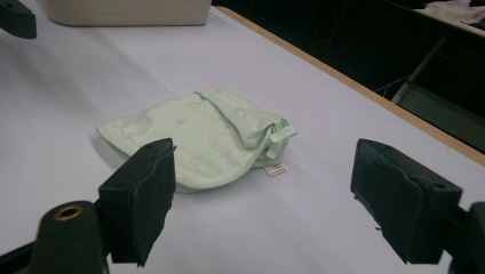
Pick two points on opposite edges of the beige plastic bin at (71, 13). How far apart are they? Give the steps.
Real size ≈ 23.5 cm
Edges: (45, 13), (207, 13)
Size in the image = 207 - 45 = 162 px
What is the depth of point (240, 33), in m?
0.482
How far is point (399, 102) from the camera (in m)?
1.505
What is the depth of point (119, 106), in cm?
23.2
